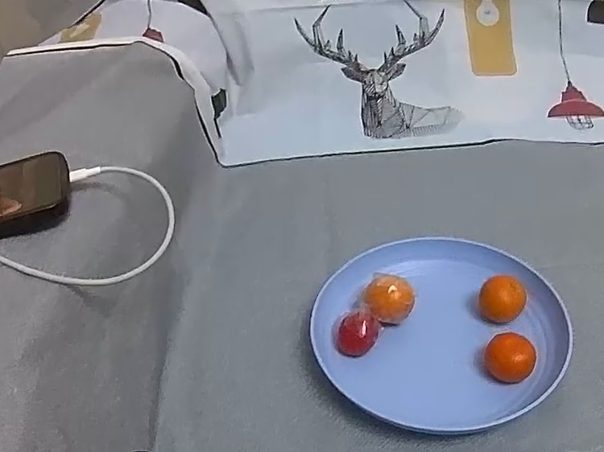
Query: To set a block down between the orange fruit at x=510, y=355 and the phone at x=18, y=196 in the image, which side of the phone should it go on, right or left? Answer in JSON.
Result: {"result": "right"}
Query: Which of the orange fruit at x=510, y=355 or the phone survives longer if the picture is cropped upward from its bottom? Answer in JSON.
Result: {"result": "the phone"}
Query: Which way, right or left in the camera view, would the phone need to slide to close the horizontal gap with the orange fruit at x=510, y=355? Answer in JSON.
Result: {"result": "right"}
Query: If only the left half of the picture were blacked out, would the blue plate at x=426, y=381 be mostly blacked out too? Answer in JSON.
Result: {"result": "no"}
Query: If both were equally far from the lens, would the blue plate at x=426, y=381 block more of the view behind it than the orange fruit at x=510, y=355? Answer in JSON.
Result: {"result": "yes"}
